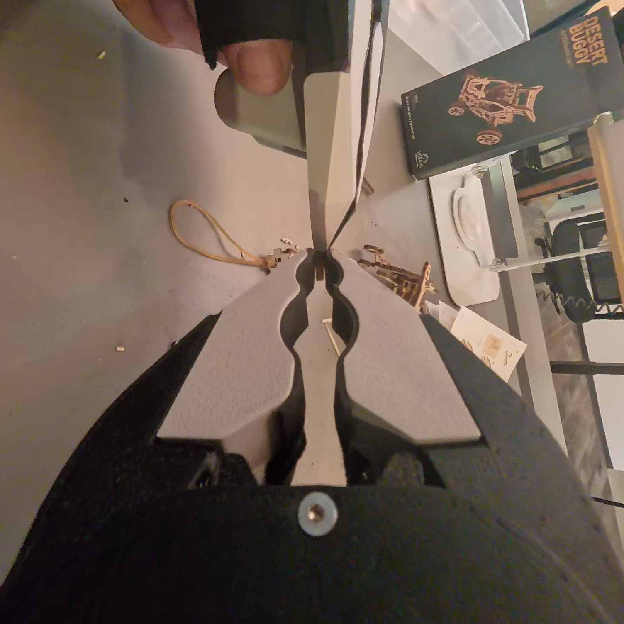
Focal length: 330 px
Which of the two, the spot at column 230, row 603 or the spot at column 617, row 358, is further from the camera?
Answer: The spot at column 617, row 358
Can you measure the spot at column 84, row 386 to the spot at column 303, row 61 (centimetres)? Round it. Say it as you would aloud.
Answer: Sixteen centimetres
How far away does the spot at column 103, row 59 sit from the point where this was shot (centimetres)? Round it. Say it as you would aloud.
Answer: Sixteen centimetres
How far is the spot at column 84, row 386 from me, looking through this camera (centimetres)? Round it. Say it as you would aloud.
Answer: Fifteen centimetres
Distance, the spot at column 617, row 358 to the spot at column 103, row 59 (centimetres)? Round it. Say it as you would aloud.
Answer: Four hundred seventy-seven centimetres
